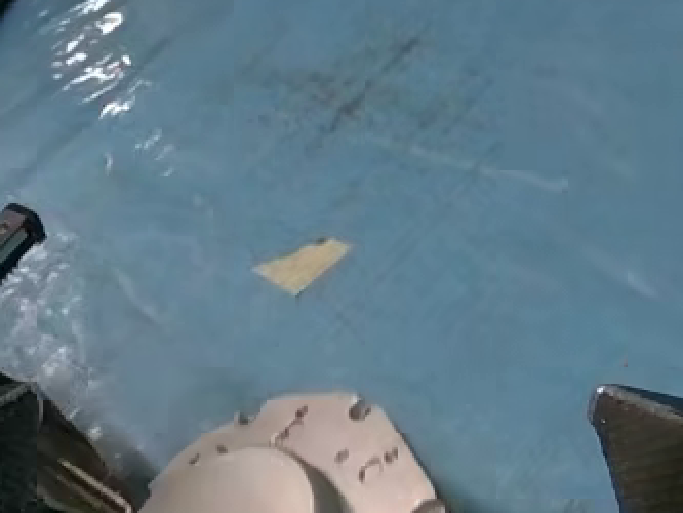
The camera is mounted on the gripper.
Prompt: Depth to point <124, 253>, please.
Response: 341 millimetres

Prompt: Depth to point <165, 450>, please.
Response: 245 millimetres

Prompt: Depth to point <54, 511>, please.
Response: 175 millimetres

